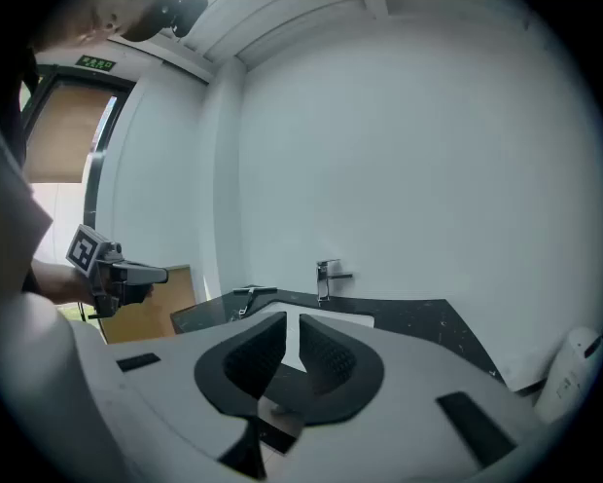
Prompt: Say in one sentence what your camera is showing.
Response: A wide-angle view past my gripper shows a dark countertop with a faucet against a plain white wall, with a person holding a device at the left.

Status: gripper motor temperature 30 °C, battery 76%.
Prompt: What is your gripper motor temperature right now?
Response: 30 °C

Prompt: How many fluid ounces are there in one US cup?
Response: 8 fluid ounces

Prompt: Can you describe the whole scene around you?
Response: My gripper's dark jaws are in the foreground, facing a black speckled counter with a metal faucet and a white basin. A white wall rises behind it, and a white container stands at the right. On the left, someone is holding a gripper-like device with a black-and-white square marker, near a dark-framed window or door with a shade and a green sign above it.

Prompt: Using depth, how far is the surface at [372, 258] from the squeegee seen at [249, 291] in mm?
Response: 581

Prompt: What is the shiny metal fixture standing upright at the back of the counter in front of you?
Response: A faucet

